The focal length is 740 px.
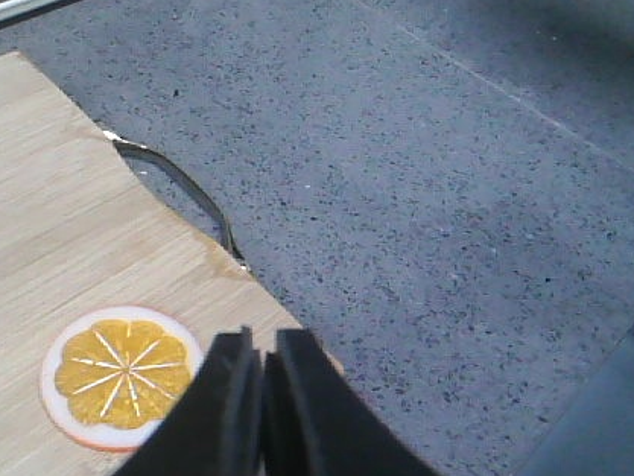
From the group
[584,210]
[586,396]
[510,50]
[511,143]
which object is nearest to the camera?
[586,396]

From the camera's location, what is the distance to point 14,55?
0.37 m

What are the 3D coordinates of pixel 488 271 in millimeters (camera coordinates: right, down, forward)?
(79, 15, 355)

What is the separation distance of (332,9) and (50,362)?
302 millimetres

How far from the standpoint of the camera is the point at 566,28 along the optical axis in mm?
502

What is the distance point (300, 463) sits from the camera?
0.290ft

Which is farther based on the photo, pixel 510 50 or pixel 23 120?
pixel 510 50

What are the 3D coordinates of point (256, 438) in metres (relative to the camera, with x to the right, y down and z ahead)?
(-0.009, 0.029, 0.110)

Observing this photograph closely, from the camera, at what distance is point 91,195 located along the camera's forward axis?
0.32m

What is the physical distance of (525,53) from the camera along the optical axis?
47.5 cm

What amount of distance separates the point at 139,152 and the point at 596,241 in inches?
9.01

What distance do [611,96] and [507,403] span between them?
235mm

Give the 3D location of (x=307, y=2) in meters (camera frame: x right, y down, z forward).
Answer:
(-0.006, -0.152, 0.477)

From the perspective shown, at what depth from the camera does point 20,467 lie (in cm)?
24.5

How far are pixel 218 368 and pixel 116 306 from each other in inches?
7.55

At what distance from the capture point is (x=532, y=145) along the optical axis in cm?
42.0

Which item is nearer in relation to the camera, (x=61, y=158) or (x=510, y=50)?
(x=61, y=158)

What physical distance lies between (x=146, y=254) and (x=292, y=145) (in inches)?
4.49

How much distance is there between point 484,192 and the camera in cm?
38.9

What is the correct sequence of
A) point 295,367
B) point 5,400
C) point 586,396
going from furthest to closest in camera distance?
point 586,396 > point 5,400 > point 295,367

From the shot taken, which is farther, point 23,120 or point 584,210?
point 584,210

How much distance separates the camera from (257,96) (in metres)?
0.41

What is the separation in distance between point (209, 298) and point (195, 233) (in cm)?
3.3
